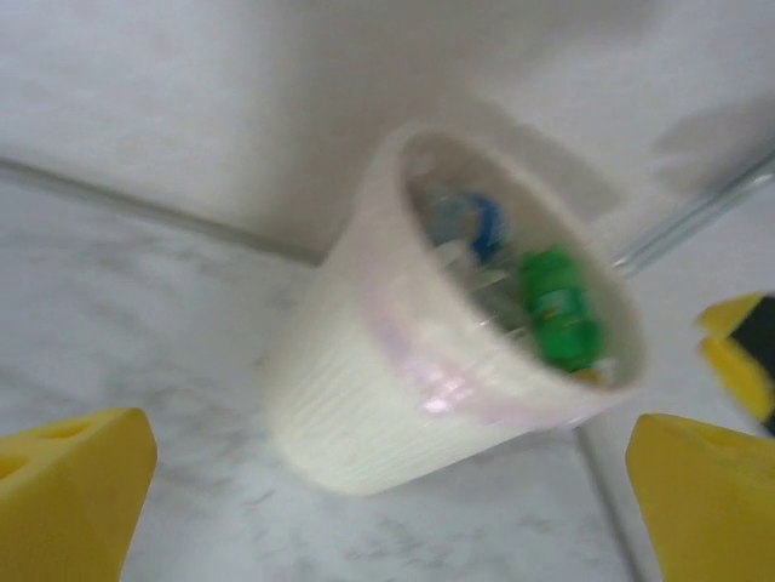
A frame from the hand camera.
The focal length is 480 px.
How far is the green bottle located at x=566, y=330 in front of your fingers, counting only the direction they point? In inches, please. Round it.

11 inches

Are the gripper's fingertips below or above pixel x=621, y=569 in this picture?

above

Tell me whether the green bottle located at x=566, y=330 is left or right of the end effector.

right

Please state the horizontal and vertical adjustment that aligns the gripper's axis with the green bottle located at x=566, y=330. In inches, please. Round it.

right by 6 inches, down by 6 inches

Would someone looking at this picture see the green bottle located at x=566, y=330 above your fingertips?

yes

